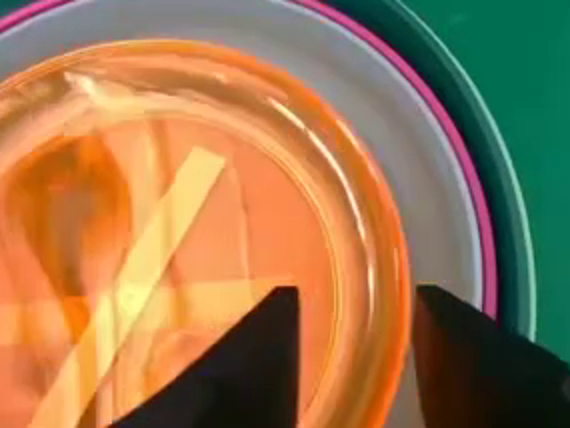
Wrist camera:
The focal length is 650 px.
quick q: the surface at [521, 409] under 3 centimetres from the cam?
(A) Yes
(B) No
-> B
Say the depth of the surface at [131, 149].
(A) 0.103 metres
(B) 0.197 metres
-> B
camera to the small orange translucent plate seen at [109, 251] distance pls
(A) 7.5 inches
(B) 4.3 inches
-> A
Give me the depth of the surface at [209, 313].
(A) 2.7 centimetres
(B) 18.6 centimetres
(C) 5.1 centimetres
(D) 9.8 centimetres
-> B
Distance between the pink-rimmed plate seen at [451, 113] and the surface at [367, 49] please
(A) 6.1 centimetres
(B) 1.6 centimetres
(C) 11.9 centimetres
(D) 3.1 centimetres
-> D
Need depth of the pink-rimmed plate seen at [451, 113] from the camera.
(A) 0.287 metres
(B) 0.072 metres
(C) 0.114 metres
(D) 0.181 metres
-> D
